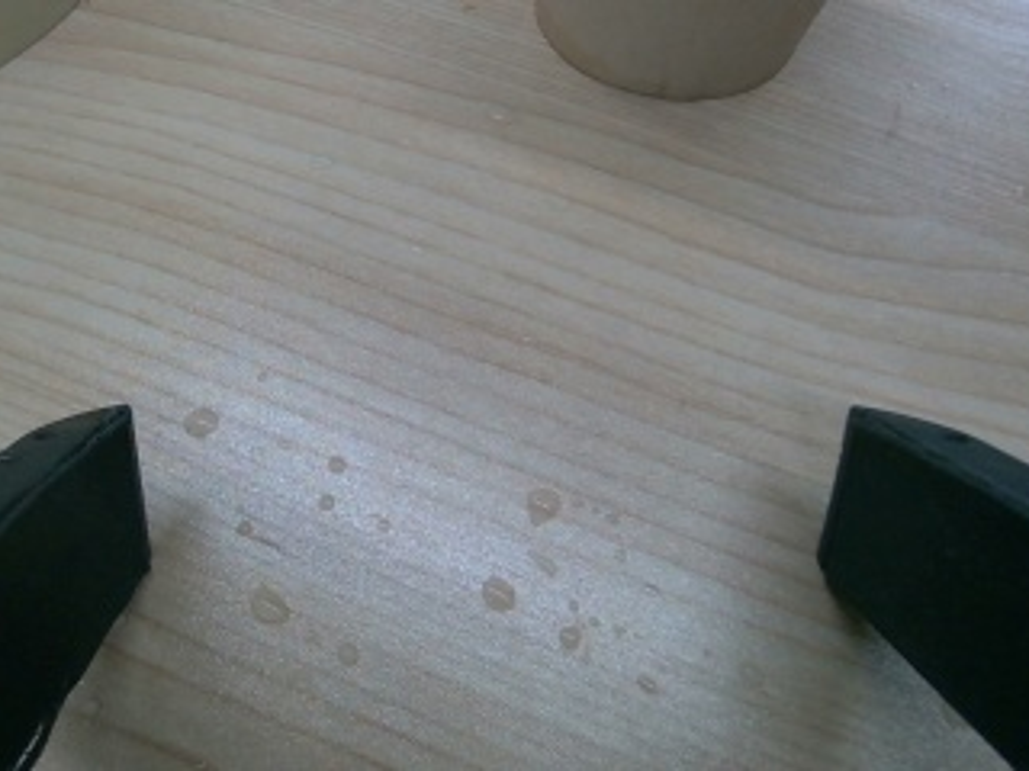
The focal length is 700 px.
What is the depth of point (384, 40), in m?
0.14
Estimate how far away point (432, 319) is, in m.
0.12
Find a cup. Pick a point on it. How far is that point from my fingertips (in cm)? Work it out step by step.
Where the fingertips would meet: at (474, 426), depth ≈ 11.2 cm
Cup: at (673, 49), depth ≈ 12.6 cm
Ahead = object depth − fingertip depth = 12.6 − 11.2 = 1.4 cm
Right of the fingertips ≈ 3.7 cm
Down from the fingertips ≈ -6.7 cm
Distance = √(ahead² + right² + down²) = √(1.4² + 3.7² + (-6.7)²) = 7.8 cm
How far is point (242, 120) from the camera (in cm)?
13.4
